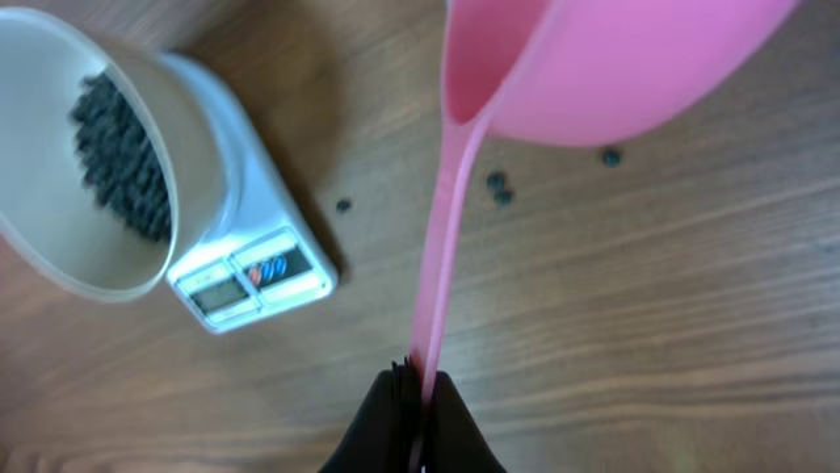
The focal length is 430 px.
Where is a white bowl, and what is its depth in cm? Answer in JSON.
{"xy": [92, 255], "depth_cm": 30.9}
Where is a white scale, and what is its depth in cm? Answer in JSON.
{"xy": [257, 270], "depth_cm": 34.0}
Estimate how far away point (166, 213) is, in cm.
29.4
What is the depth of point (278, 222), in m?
0.31
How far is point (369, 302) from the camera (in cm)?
34.4
